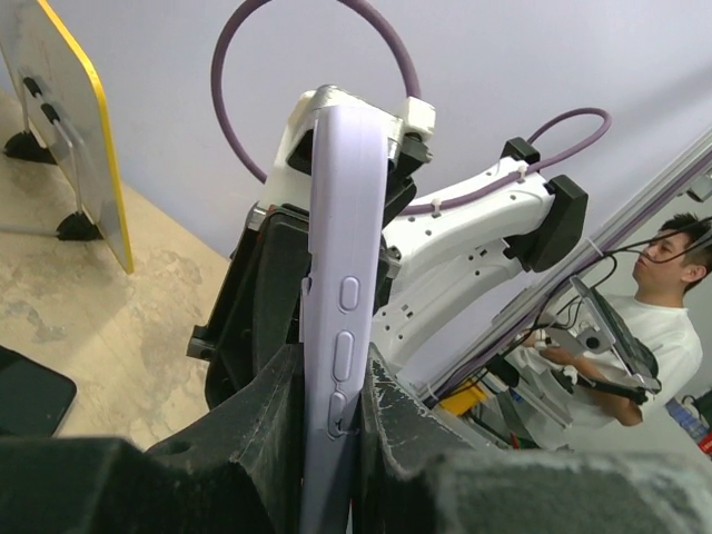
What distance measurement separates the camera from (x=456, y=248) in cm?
42.6

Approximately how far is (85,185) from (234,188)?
276mm

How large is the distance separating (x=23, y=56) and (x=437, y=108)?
0.530m

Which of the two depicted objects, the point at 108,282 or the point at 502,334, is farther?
the point at 502,334

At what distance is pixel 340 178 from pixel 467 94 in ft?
2.321

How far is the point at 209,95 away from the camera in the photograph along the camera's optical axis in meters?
0.736

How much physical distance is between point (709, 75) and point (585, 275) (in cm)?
35.3

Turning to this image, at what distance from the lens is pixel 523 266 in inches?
19.98

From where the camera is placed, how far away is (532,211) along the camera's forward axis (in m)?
0.443

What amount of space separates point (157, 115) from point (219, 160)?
116mm

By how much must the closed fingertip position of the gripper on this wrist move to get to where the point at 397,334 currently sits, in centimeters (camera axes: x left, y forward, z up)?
(-5.4, 38.6, -4.9)

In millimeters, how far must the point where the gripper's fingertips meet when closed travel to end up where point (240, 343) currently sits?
99

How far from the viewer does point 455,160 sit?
762 millimetres

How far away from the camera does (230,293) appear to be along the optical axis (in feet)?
0.803

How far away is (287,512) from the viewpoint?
90 mm

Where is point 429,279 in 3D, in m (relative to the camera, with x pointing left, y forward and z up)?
(-0.081, 0.523, -0.014)

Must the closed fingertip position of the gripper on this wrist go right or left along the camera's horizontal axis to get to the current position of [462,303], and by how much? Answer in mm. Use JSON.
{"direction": "right", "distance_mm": 124}

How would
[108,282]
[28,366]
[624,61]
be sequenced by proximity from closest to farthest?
[28,366] → [108,282] → [624,61]

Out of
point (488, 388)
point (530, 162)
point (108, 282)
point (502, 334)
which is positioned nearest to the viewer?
point (530, 162)

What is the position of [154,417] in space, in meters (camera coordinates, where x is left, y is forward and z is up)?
(0.201, 0.472, -0.150)

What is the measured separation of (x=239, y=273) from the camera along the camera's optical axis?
24.1 centimetres

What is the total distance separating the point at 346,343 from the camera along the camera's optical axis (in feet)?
0.301

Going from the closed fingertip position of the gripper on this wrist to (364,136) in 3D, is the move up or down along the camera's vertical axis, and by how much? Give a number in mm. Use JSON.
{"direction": "up", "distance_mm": 49}

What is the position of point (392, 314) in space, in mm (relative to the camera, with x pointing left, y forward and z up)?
(-40, 535, -53)

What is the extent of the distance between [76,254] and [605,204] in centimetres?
78.0

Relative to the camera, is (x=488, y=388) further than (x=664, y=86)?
Yes

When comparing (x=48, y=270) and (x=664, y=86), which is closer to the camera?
(x=48, y=270)
